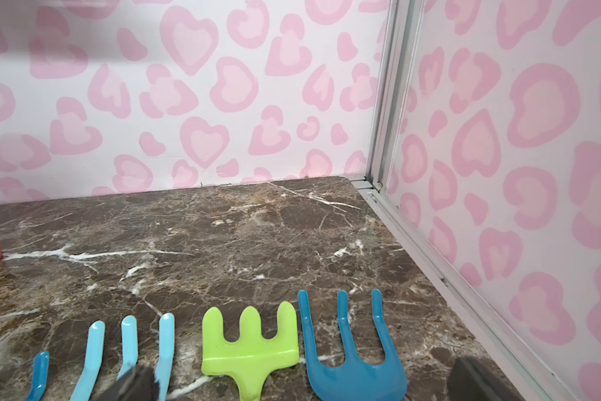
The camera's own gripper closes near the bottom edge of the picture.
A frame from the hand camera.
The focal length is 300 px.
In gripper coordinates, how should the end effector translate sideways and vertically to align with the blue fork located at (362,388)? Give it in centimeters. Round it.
4 to the right, 11 down

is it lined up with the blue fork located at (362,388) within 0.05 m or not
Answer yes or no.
no

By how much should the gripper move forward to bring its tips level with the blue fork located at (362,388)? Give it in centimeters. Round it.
7

